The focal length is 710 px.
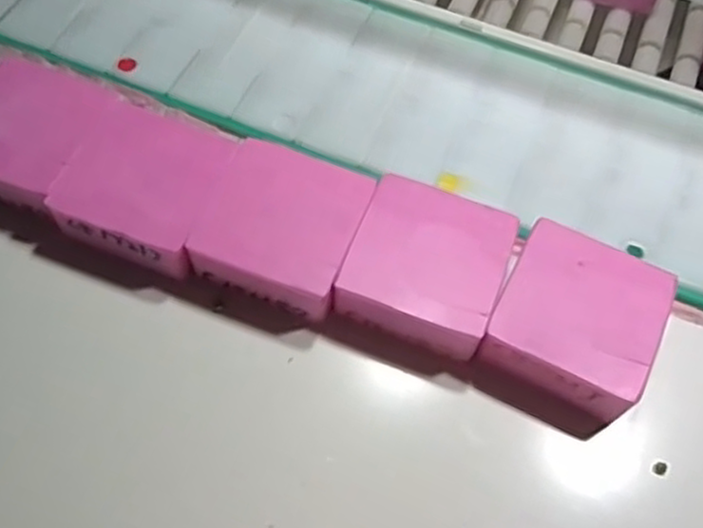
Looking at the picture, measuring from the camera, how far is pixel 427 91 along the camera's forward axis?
0.392 meters

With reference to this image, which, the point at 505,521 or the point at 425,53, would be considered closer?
the point at 425,53

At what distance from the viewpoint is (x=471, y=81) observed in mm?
397

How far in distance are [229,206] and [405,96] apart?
12.8cm

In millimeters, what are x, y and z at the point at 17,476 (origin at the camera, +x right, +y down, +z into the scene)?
(-261, 166, 554)

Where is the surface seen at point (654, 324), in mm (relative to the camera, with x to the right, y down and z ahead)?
(129, 26, 303)

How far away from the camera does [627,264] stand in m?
0.316

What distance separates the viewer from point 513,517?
0.776 m

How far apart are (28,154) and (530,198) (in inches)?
9.66

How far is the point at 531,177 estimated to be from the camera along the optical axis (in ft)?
1.206

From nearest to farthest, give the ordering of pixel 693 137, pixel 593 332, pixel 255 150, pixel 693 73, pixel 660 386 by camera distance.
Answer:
pixel 593 332
pixel 255 150
pixel 693 137
pixel 693 73
pixel 660 386

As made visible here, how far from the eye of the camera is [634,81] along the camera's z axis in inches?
16.19

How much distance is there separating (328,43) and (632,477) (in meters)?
0.573

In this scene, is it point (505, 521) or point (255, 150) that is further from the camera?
point (505, 521)

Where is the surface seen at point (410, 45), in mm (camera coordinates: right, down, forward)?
(34, -127, 410)

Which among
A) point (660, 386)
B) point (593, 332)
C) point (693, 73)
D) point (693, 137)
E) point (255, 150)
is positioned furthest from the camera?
point (660, 386)

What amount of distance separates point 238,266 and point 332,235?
43mm

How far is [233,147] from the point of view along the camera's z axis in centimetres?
33.9

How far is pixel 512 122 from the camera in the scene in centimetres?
38.3

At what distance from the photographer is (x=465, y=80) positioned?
1.304ft

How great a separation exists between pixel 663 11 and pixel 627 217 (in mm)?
173

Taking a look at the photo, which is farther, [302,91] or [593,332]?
[302,91]

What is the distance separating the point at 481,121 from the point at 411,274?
0.384 ft
